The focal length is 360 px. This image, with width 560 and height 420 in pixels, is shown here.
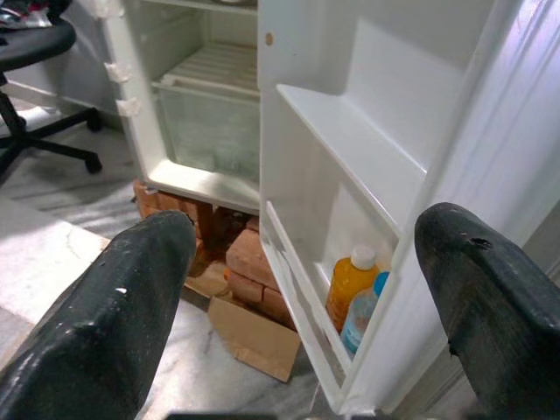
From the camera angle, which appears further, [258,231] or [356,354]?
[258,231]

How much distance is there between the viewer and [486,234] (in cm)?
7.6

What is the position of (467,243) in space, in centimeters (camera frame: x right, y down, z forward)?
(3.9, 0.7, 7.5)

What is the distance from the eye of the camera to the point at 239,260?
809 millimetres

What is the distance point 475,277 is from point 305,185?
544 mm

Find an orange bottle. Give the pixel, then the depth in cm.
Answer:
(349, 284), 46.9 cm

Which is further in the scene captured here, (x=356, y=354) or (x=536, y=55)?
(x=356, y=354)

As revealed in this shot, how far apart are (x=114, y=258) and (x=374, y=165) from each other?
33.3 cm

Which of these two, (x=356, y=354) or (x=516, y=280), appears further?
(x=356, y=354)

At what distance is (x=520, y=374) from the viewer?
62 mm

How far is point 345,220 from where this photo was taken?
0.531 m

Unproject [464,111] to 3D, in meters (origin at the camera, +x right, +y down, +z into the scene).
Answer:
(0.099, -0.054, 0.191)

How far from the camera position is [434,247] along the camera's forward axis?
89 millimetres

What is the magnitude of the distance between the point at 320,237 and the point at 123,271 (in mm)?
564

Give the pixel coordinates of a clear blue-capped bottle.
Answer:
(364,311)

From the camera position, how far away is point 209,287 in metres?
0.939

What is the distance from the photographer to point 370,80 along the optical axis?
433 mm

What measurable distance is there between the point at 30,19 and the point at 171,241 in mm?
1284

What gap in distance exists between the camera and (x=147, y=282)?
7.0 centimetres
